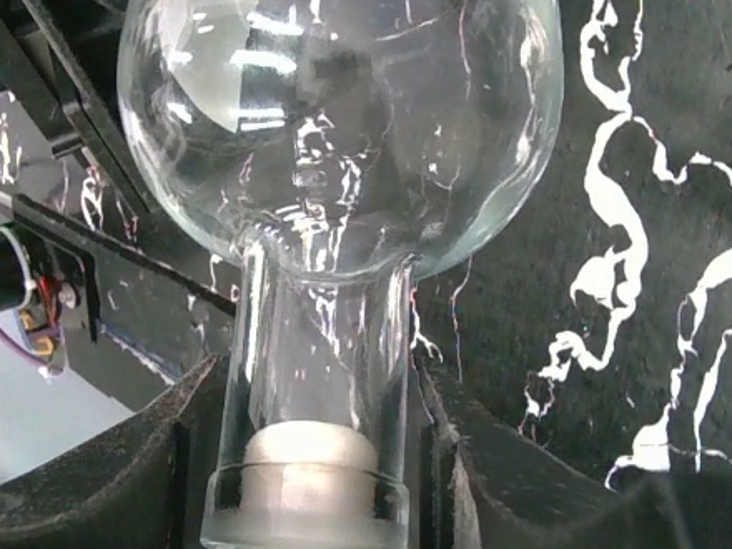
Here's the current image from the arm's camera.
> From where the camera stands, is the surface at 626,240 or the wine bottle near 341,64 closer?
wine bottle near 341,64
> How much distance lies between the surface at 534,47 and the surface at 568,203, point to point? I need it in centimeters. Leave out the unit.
12.6
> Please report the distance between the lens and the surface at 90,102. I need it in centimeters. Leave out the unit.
19.2
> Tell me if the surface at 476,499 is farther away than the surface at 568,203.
nope
